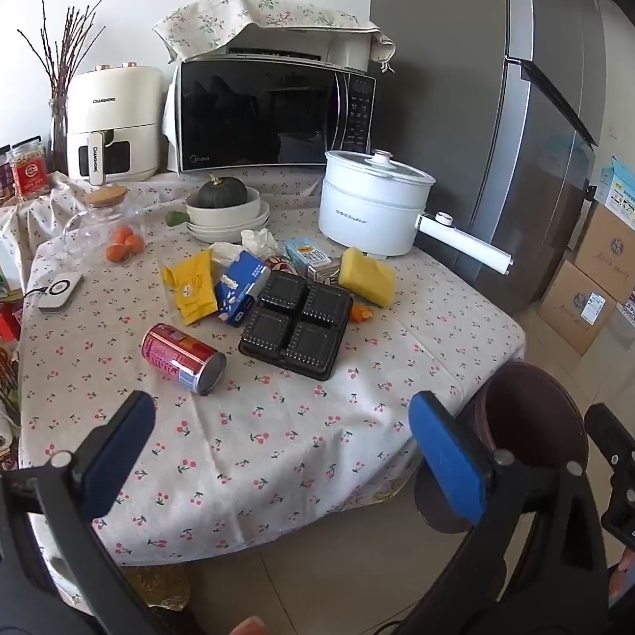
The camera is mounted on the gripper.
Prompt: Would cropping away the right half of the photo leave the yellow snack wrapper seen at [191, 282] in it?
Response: Yes.

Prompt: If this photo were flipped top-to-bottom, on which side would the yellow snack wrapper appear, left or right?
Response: Left.

